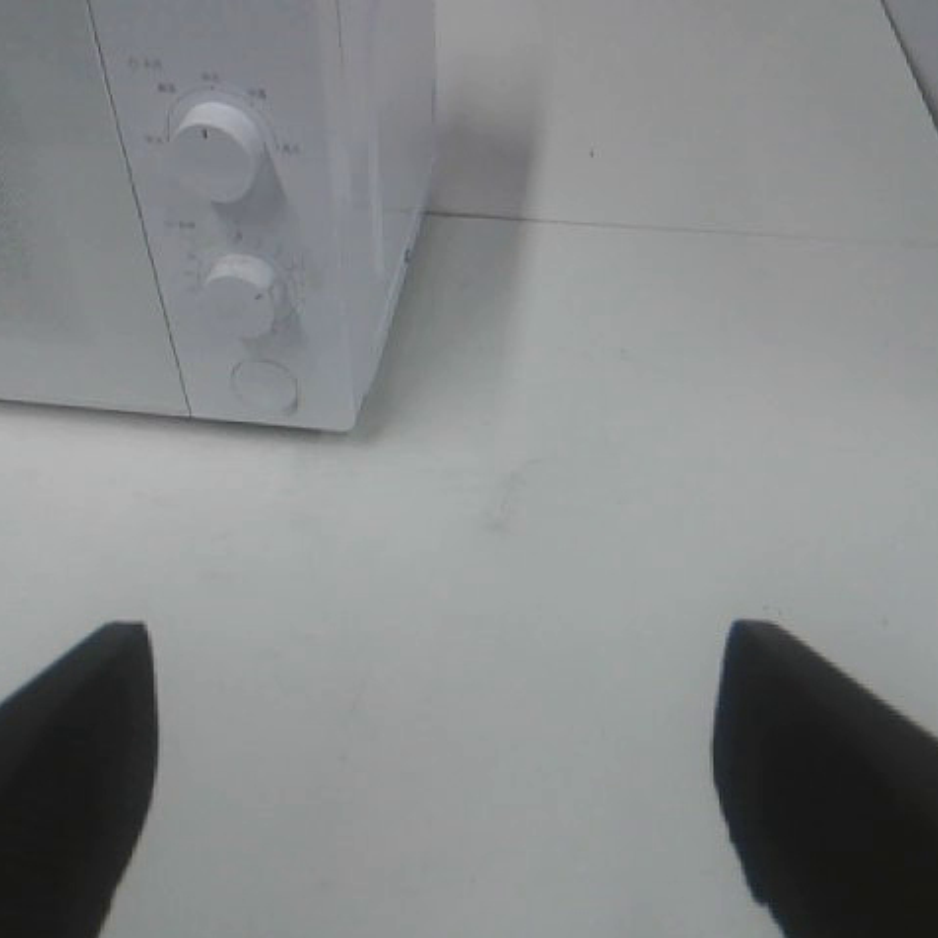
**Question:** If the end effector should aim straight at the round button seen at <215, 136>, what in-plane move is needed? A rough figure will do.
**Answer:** Translate 8cm to the left and 4cm up.

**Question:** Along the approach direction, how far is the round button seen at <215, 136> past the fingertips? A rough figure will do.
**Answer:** About 32cm along the axis.

